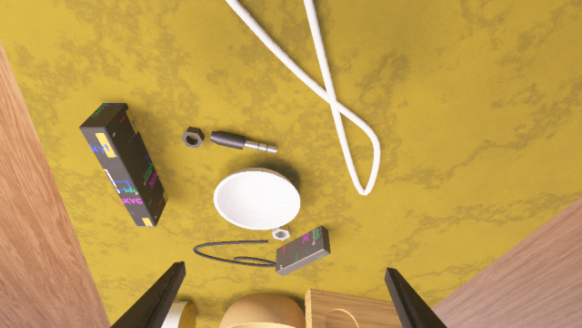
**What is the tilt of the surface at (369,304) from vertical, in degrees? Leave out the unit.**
0

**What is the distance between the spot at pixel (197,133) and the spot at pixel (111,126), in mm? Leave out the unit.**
63

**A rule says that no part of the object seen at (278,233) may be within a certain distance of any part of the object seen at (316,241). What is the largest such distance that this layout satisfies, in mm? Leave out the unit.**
18

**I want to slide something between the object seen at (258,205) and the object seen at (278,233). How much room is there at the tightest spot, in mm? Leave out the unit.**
24

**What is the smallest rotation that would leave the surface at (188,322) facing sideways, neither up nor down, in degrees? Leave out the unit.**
0

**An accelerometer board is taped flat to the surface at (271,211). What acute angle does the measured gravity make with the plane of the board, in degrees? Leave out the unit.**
42

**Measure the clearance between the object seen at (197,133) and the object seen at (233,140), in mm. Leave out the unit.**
7

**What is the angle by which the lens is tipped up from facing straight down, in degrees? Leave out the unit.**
41

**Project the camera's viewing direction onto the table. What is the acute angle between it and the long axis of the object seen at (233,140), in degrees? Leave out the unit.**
75

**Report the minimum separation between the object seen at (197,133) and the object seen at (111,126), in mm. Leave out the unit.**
39

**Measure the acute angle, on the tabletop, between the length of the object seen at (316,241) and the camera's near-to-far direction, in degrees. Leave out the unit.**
47

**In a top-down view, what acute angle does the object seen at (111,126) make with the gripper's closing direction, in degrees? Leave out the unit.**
88

